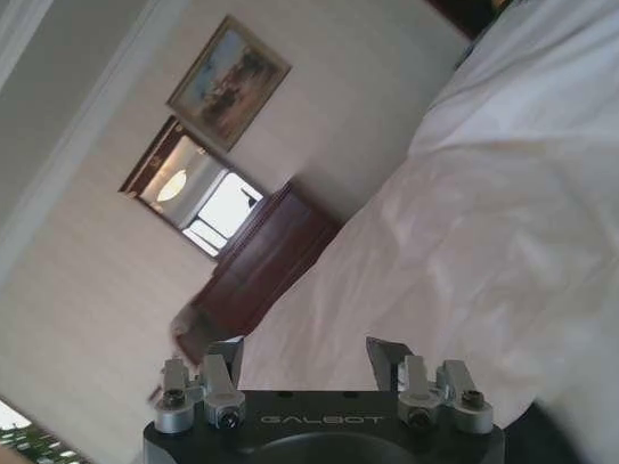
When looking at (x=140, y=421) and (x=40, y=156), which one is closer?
(x=40, y=156)

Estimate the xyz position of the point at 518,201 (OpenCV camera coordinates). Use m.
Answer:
(0.277, -0.040, 0.610)

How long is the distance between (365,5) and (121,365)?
349.8 centimetres

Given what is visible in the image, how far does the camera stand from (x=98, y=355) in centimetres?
376.2

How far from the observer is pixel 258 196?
350.5cm

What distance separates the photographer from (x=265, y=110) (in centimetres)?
341.7

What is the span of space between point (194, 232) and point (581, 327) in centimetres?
339.8

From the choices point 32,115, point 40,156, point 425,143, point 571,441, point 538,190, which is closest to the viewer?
point 571,441

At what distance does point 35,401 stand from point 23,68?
293.2 cm

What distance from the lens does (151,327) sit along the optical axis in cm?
371.4

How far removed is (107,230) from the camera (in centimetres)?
358.5

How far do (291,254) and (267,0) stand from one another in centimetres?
186.1

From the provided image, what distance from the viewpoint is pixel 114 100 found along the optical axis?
3.411 m

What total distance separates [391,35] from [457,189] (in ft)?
9.443

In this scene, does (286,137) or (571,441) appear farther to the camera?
(286,137)

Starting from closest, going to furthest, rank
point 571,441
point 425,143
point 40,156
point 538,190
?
point 571,441
point 538,190
point 425,143
point 40,156

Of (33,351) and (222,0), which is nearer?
(222,0)

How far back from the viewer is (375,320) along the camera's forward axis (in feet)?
2.326

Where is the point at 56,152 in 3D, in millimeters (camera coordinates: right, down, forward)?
(-1973, -623, 3390)

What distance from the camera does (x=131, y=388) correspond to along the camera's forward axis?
380.3 cm

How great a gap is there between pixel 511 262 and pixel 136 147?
3431mm

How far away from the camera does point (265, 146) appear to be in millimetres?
3461

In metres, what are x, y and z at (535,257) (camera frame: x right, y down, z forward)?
(0.240, 0.027, 0.487)
